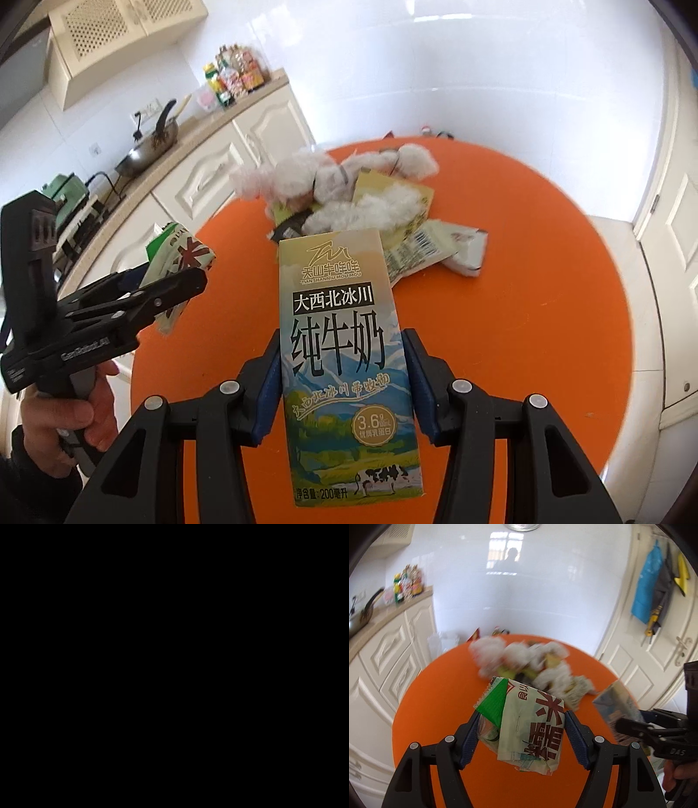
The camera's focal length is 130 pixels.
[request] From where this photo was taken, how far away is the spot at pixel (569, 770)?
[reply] Roughly 162mm from the viewpoint.
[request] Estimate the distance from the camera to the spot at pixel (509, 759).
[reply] It's about 82mm away.
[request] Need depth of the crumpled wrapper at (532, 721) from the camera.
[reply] The crumpled wrapper at (532, 721) sits about 100mm away.
